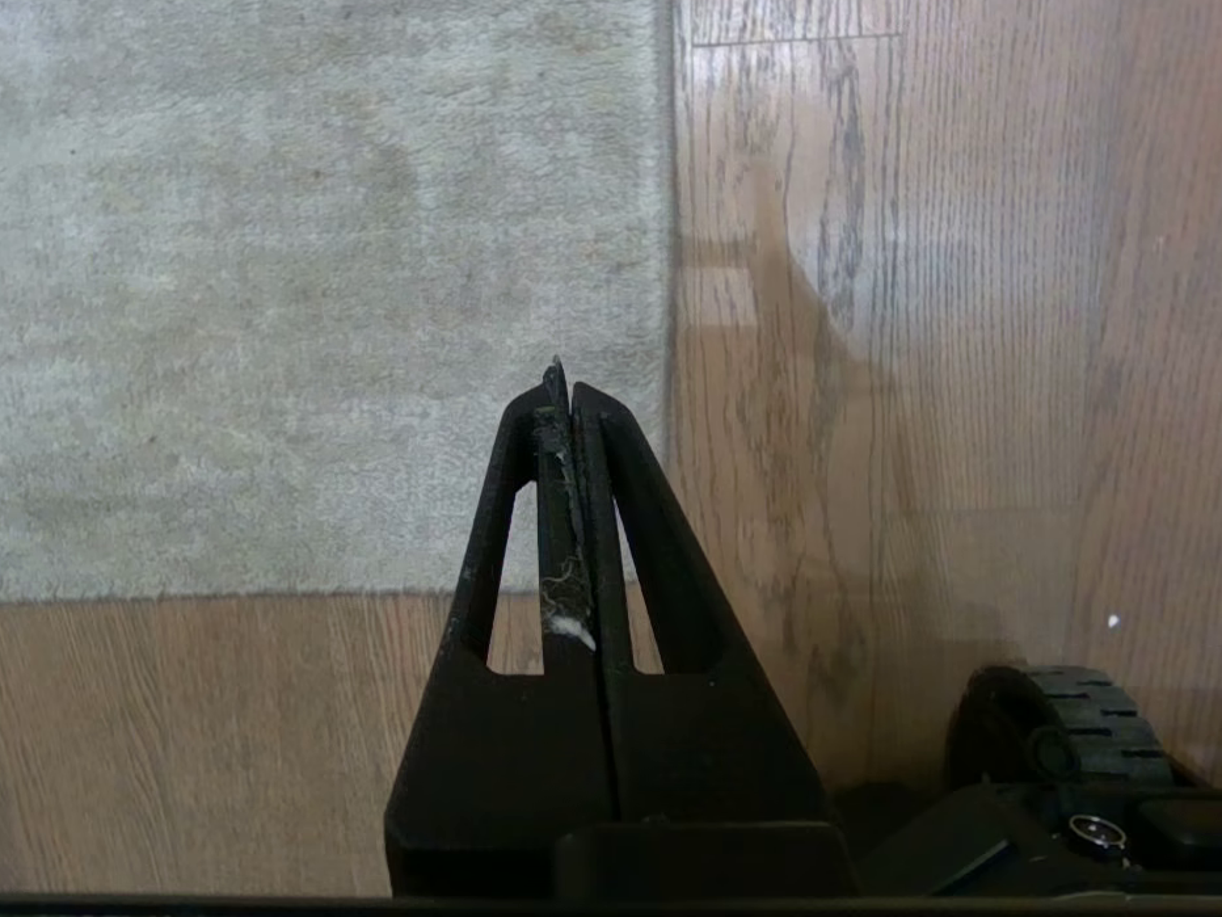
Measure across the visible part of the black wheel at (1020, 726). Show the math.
True span: about 12.8 cm
Endpoints: (949, 727), (1148, 725)
Apparent span = sqrt((1148 - 949)^2 + (727 - 725)^2) = 199 px
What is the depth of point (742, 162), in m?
0.524
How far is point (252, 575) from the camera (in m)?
0.581
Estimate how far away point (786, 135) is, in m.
0.520
